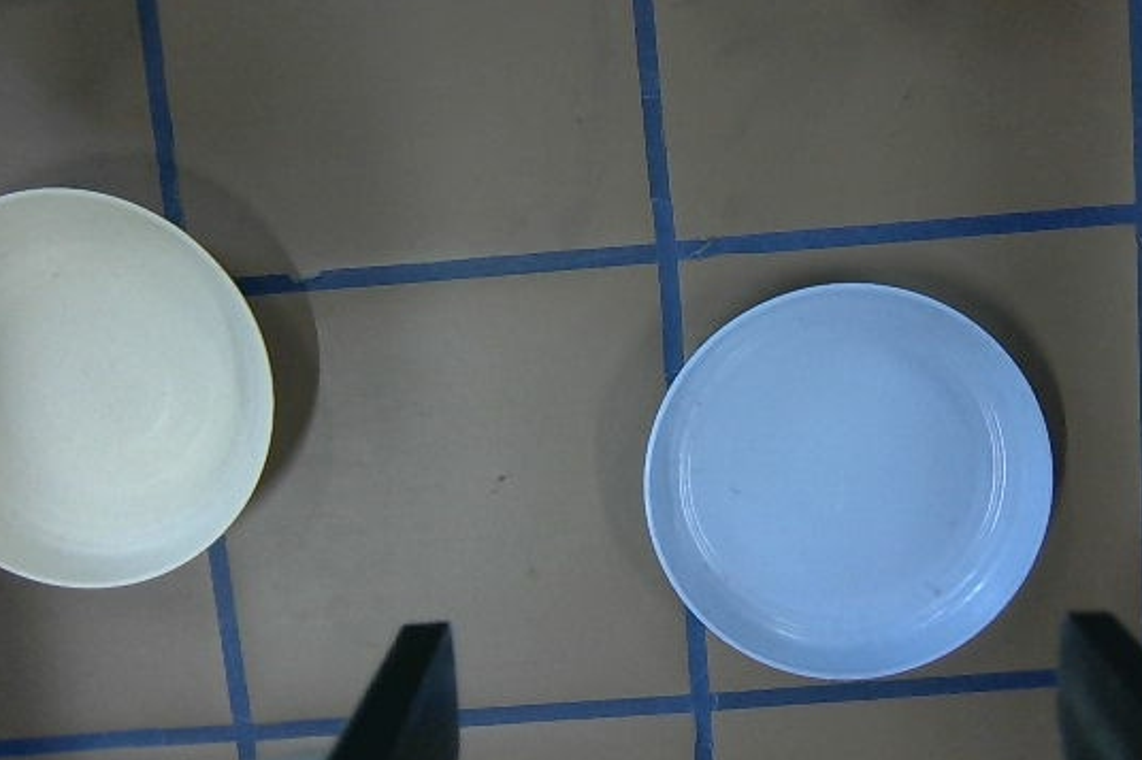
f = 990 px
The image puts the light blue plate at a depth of 50 cm.
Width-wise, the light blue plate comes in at 20 cm.
